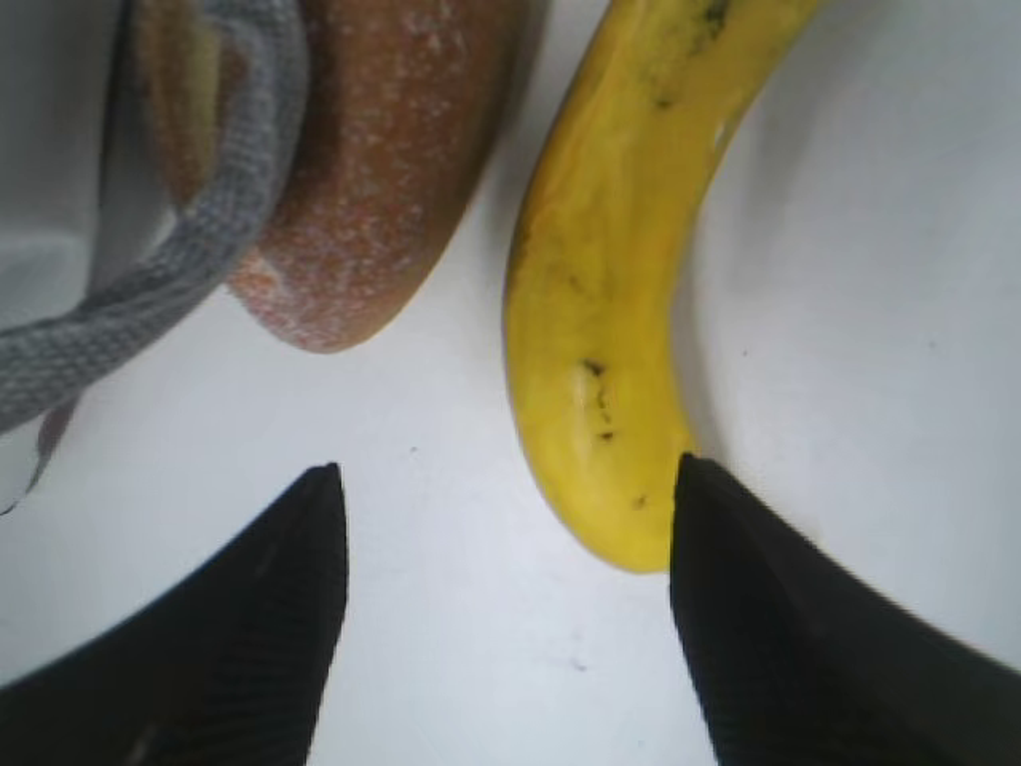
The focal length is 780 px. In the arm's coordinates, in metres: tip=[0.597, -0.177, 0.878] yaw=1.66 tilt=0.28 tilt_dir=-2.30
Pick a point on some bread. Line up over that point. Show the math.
Bread: pixel (398, 158)
Going straight down, the gripper lands at: (547, 417)
Error right in the picture ≈ -0.026 m
Error up in the picture ≈ 0.056 m
Picture right, in the arm's axes = (cos(yaw), sin(yaw)) = (cos(1.66), sin(1.66)) = (-0.089, 0.996)
Picture up, in the arm's axes = (-sin(yaw), cos(yaw)) = (-0.996, -0.089)
Move = error right × picture right + error up × picture up = -0.026 × (-0.089, 0.996) + 0.056 × (-0.996, -0.089) = (-0.053, -0.031) m
New position = tip + move = (0.597, -0.177) + (-0.053, -0.031) = (0.544, -0.208) m
Distance to move = √((-0.053)² + (-0.031)²) = 0.061 m
Already lined up (within 0.02 m)? 0.061 ≥ 0.02, so no
